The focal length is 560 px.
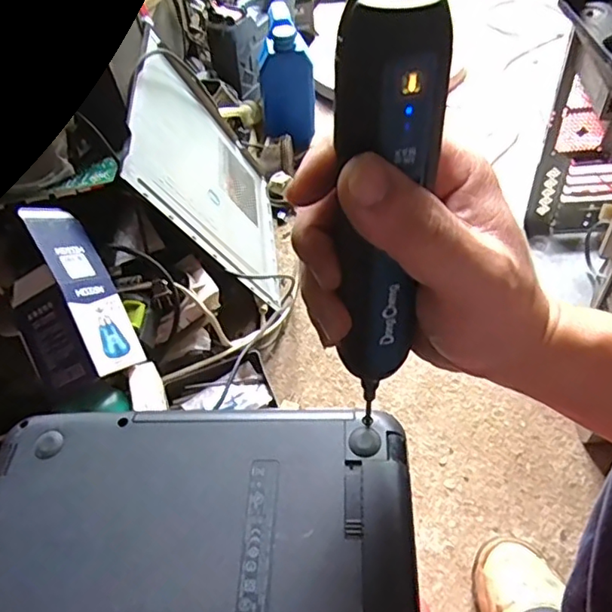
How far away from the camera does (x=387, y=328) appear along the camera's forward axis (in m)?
0.23

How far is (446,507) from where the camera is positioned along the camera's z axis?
29.75 inches

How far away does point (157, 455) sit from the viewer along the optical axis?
1.001 feet

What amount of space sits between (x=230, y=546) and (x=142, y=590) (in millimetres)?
45

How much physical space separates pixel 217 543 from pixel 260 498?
2.9 centimetres

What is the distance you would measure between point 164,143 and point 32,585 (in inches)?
23.64

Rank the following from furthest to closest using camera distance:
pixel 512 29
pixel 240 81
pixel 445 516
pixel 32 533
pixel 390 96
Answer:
pixel 512 29
pixel 240 81
pixel 445 516
pixel 32 533
pixel 390 96

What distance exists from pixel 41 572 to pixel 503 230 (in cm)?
26.4

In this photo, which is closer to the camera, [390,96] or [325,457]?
[390,96]

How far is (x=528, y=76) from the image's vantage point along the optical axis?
120.9cm

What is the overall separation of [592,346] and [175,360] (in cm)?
65.4

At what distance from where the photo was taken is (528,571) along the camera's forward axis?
0.65 m

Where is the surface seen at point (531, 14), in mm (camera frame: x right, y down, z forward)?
(500, -646, 1235)

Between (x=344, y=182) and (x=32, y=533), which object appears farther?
(x=32, y=533)

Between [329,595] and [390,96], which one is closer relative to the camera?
[390,96]

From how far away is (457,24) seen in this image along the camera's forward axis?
1.30m

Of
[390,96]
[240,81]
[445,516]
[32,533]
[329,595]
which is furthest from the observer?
[240,81]

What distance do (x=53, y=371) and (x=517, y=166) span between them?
3.234 ft

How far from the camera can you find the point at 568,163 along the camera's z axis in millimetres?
884

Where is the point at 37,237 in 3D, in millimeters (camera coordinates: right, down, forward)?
(-281, -71, 583)

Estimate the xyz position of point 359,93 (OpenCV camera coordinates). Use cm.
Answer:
(1.6, -6.4, 16.9)

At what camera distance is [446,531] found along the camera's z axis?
73.5cm

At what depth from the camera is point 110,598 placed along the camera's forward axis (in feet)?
0.86
